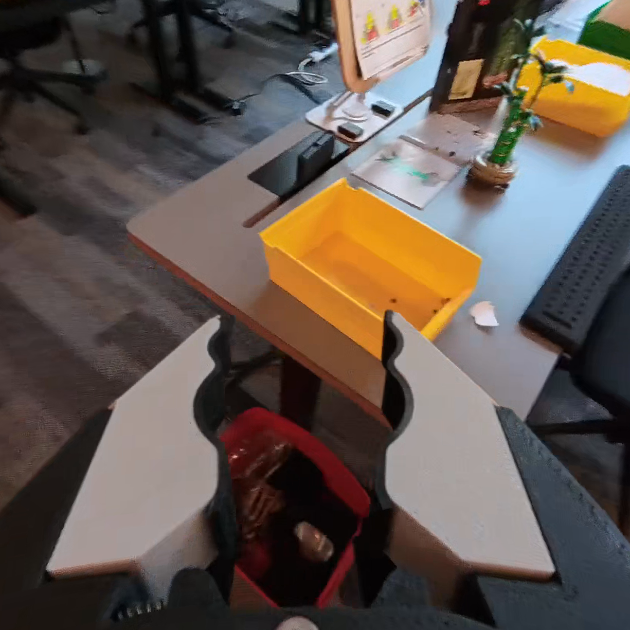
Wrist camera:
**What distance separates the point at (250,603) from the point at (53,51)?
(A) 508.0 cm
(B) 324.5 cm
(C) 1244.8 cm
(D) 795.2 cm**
B

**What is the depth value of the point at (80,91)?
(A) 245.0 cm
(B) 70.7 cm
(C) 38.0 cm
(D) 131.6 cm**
A

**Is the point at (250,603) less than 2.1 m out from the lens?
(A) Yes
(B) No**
A

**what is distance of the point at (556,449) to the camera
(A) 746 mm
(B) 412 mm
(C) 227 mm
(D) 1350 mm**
D

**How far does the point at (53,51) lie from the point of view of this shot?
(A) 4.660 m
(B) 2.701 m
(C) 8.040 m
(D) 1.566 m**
B

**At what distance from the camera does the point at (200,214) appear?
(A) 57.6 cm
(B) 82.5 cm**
B

